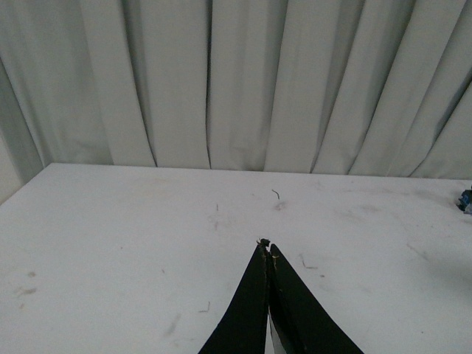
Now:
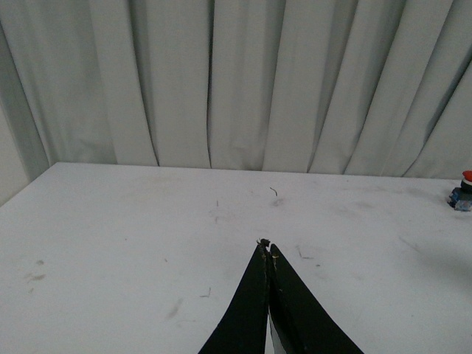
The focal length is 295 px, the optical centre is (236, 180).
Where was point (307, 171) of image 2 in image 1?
[311, 171]
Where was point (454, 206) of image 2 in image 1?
[464, 209]
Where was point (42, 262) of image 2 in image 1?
[33, 275]
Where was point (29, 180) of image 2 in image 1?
[22, 183]
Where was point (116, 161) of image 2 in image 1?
[113, 162]
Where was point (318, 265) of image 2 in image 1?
[322, 276]
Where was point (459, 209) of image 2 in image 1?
[469, 212]
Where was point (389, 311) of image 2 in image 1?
[397, 327]
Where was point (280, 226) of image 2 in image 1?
[282, 233]
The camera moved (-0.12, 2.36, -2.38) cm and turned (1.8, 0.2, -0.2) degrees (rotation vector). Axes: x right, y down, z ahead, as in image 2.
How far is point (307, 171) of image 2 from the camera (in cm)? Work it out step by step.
In image 1: (311, 171)
Lens distortion: small
Without the rotation = (311, 171) rotated by (-1.8, -0.2, 0.2) degrees = (310, 181)
Disparity in y = 181 − 171 = 10 px
Pixels from centre = 181 − 180 = 1 px
Depth = (focal length × move down − pixels from centre × move ahead) ÷ disparity = (295 × 2.36 − 1 × (-2.38)) ÷ 10 = (696.2 − (-2.38)) ÷ 10 = 698.58 ÷ 10 = 69.9 cm
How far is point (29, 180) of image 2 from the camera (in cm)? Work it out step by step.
In image 1: (22, 183)
Lens distortion: small
Without the rotation = (22, 183) rotated by (-1.8, -0.2, 0.2) degrees = (20, 192)
Disparity in y = 192 − 180 = 12 px
Pixels from centre = 192 − 180 = 12 px
Depth = (focal length × move down − pixels from centre × move ahead) ÷ disparity = (295 × 2.36 − 12 × (-2.38)) ÷ 12 = (696.2 − (-28.56)) ÷ 12 = 724.76 ÷ 12 = 60.4 cm
